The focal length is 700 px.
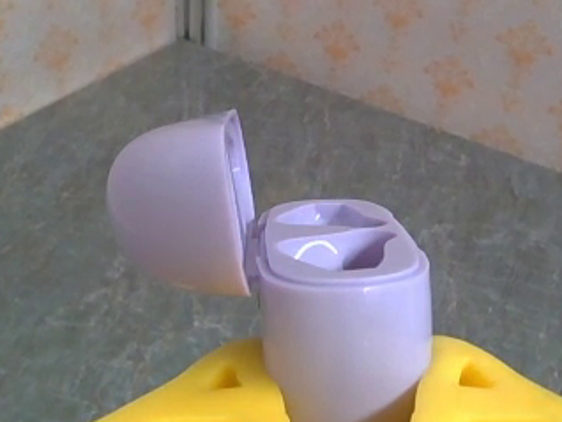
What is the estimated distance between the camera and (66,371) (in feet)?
1.509

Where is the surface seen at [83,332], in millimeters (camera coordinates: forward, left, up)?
(485, 129, -79)

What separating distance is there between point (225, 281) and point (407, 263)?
2.0cm

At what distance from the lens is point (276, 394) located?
7.5cm

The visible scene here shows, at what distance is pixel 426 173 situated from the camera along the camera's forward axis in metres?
0.657

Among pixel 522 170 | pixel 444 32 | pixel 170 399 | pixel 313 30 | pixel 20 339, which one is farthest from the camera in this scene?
pixel 313 30

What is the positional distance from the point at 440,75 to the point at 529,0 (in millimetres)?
131

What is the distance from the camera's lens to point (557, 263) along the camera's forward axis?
566 millimetres

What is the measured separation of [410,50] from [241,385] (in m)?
0.720

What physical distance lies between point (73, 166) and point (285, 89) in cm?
25.3

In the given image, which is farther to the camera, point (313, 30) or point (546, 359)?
point (313, 30)

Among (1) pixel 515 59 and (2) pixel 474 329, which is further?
(1) pixel 515 59

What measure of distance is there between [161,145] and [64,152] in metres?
0.595

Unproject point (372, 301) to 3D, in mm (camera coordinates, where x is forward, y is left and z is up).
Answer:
(74, -10, -9)

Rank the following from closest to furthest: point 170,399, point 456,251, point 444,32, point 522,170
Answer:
point 170,399
point 456,251
point 522,170
point 444,32

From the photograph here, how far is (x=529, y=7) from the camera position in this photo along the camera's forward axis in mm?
659

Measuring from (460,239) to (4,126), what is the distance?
457 mm

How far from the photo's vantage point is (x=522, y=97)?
2.336 ft

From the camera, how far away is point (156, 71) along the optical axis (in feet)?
2.556

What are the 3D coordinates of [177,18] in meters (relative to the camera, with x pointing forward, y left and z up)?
(0.873, 0.131, 0.244)

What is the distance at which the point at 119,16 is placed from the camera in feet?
2.579

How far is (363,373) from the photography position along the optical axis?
0.075m

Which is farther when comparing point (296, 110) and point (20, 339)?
point (296, 110)
